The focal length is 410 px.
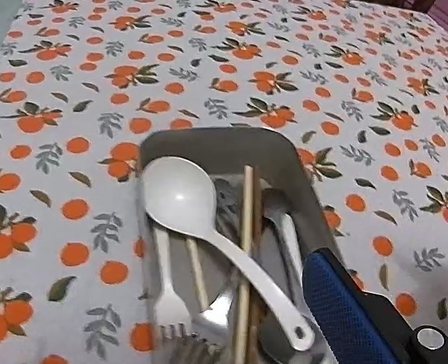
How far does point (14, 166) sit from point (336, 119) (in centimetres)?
33.9

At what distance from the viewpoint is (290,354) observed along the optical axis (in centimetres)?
24.2

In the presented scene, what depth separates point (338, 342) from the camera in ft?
0.324

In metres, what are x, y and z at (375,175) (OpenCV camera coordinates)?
(0.155, -0.003, 0.390)

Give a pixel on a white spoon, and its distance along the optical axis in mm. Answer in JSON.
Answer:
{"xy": [208, 227], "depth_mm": 290}

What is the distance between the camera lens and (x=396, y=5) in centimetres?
82.5

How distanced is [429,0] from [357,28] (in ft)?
1.317

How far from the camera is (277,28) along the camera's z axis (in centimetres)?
57.8

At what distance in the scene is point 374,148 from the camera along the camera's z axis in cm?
41.9

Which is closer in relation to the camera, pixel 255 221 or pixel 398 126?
pixel 255 221

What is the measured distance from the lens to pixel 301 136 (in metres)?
0.411

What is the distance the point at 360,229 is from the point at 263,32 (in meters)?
0.349

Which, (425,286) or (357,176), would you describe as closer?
(425,286)

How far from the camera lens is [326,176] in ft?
1.234

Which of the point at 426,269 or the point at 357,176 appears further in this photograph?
the point at 357,176

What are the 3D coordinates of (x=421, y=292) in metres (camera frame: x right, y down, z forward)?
(0.169, 0.094, 0.303)

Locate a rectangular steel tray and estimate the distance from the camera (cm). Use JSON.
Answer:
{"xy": [268, 160], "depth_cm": 33.7}

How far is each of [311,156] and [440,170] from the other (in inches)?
6.51

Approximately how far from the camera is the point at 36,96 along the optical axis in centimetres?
38.8
